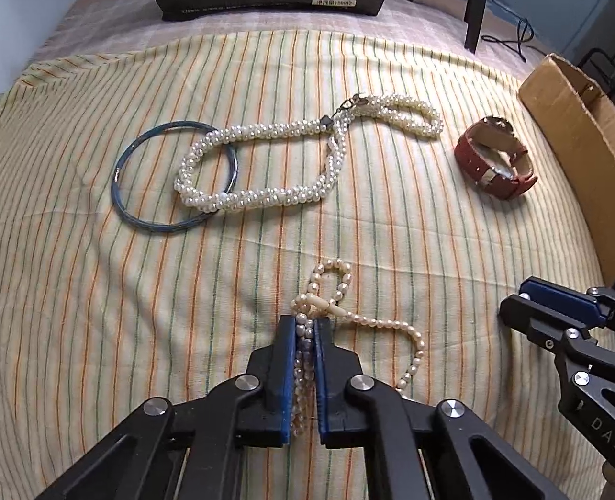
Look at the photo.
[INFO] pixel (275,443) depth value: 2.4 inches
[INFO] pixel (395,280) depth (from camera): 5.4 inches
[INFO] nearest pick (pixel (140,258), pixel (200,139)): pixel (140,258)
